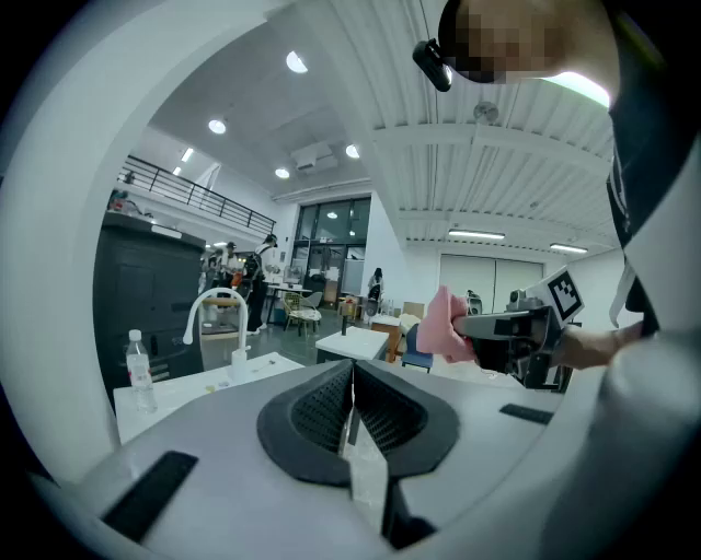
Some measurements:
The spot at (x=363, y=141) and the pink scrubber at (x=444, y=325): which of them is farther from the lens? the spot at (x=363, y=141)
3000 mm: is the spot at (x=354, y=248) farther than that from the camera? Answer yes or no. yes
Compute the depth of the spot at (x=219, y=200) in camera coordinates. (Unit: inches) 180.8 in
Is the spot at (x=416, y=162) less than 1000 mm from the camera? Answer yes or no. no
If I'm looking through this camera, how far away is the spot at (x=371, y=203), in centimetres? 553.5 cm
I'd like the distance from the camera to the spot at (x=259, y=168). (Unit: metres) 4.976 m
